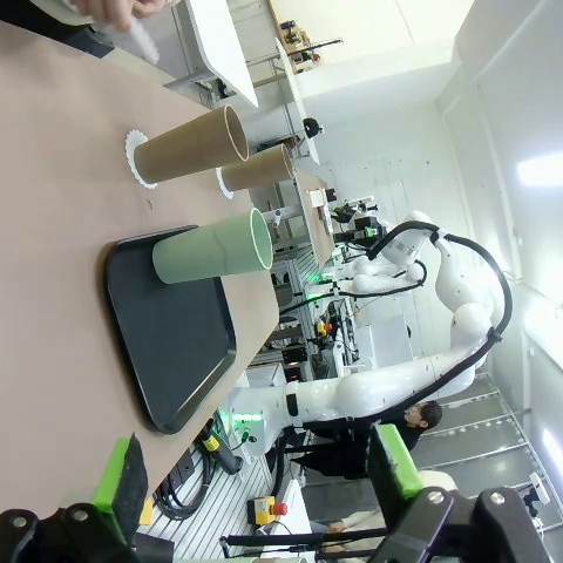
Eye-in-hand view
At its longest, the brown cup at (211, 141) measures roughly one hundred seventy millimetres.
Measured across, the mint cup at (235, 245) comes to seventy millimetres.
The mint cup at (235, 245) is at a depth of five hundred forty-eight millimetres.
